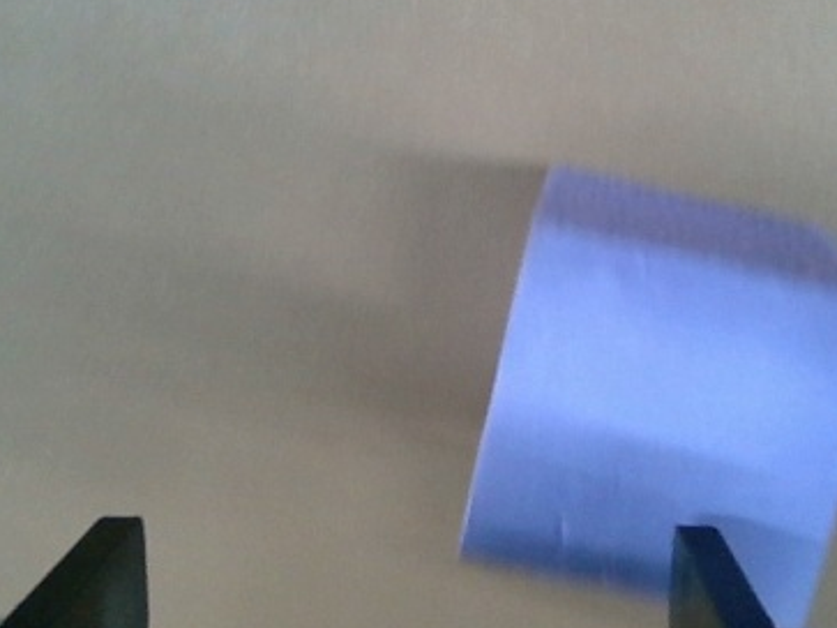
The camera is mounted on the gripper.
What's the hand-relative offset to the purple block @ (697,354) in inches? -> 1.8 inches right, 1.8 inches up, 0.9 inches back
